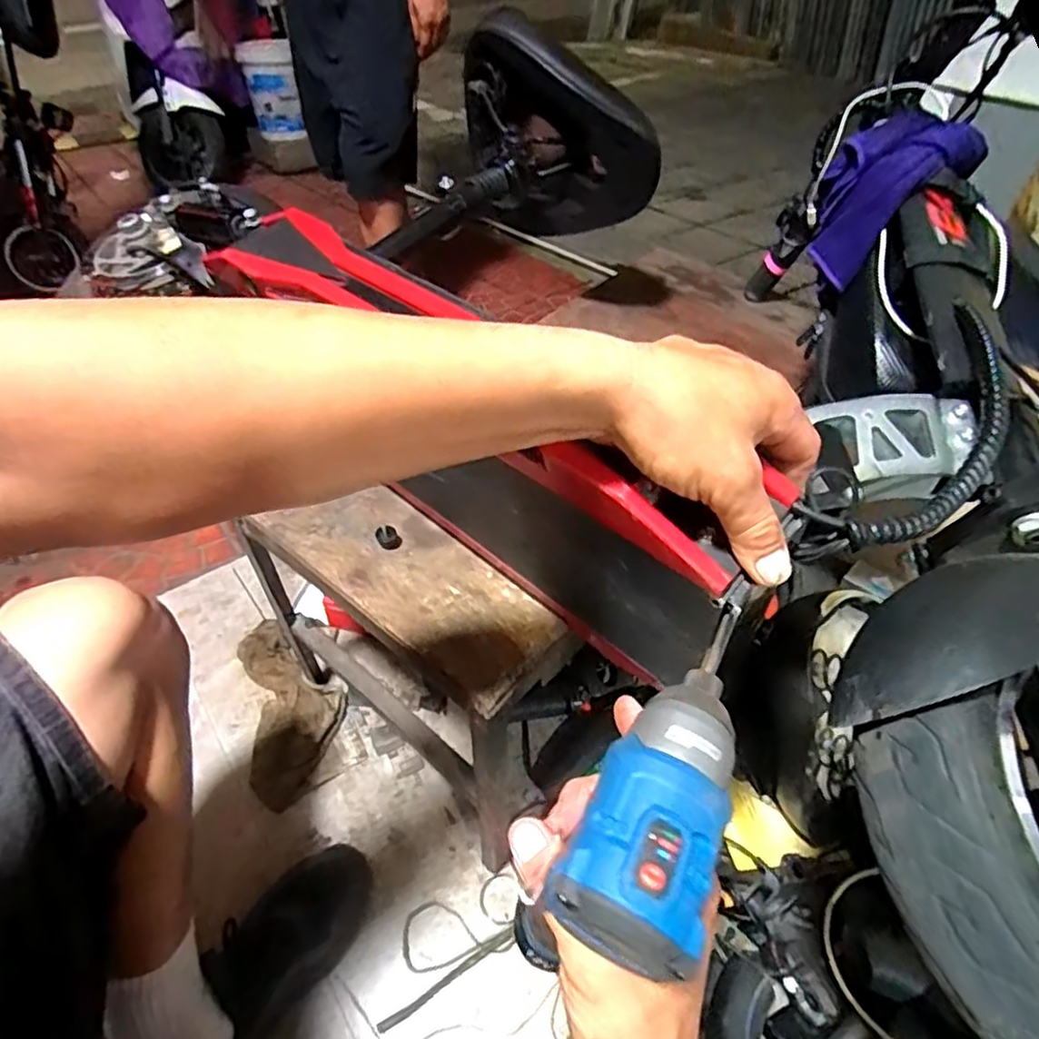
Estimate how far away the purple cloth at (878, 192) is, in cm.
61.0
